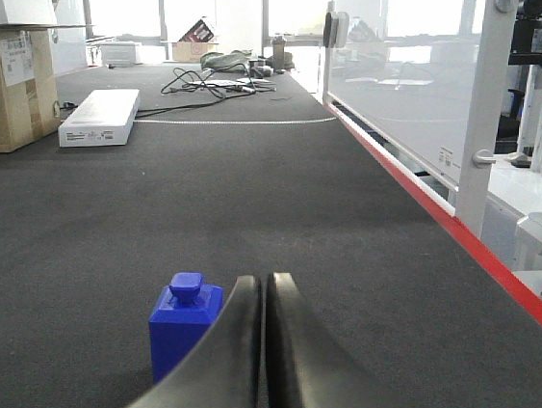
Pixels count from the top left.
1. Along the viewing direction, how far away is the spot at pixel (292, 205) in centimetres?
72
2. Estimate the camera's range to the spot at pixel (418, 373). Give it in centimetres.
38
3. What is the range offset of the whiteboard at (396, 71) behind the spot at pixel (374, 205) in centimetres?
28
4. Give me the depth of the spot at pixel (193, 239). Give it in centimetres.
60
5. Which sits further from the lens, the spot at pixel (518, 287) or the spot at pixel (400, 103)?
spot at pixel (400, 103)
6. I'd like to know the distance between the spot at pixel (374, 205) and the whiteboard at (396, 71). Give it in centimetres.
41
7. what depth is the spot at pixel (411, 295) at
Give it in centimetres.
49
